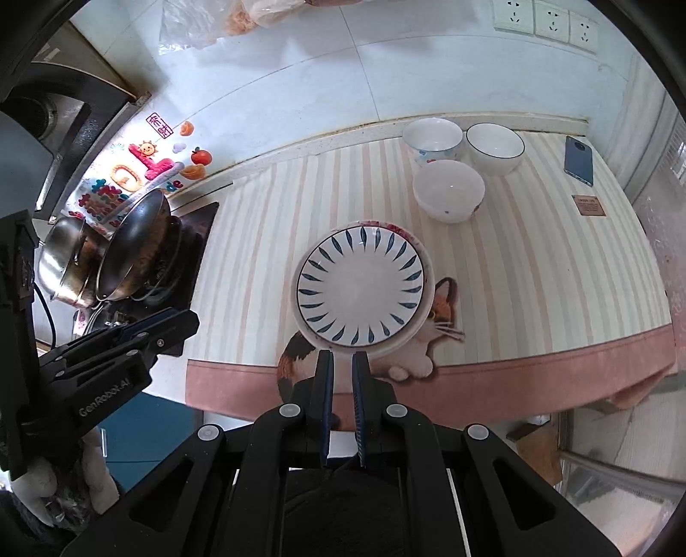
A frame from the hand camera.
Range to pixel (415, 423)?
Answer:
69 millimetres
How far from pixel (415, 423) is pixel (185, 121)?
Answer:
680 millimetres
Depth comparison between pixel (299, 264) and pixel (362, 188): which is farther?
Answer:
Pixel (362, 188)
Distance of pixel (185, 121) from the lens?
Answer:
436 millimetres
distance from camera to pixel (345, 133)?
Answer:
505 millimetres
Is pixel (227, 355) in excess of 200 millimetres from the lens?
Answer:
Yes
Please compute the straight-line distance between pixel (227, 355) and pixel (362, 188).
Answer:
398 millimetres
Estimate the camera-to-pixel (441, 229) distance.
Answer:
397 millimetres
